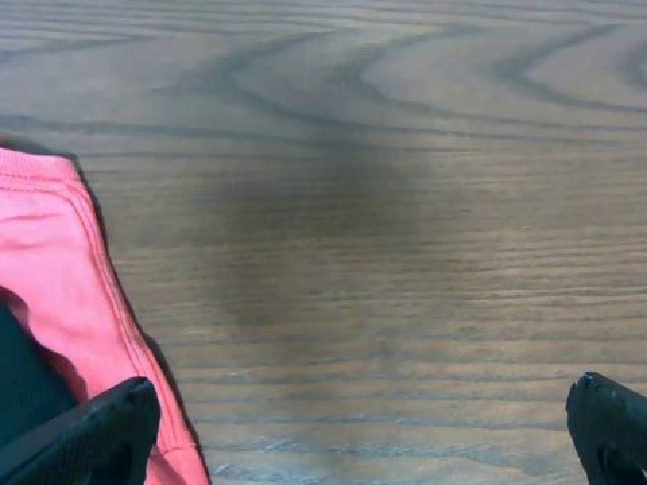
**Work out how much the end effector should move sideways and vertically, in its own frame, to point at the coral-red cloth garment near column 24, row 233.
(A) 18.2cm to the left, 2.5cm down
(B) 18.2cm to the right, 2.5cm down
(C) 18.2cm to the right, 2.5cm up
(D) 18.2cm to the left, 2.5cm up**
A

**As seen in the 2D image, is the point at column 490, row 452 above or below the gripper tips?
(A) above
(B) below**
B

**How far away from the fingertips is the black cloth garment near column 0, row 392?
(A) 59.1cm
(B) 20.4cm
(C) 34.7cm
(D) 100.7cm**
B

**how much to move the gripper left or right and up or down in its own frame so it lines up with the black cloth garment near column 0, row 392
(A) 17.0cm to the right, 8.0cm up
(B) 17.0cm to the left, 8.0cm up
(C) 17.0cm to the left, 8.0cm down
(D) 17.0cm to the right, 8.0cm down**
C

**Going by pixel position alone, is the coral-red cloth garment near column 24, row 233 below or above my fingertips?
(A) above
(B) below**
A

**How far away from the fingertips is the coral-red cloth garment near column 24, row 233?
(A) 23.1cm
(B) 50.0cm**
A

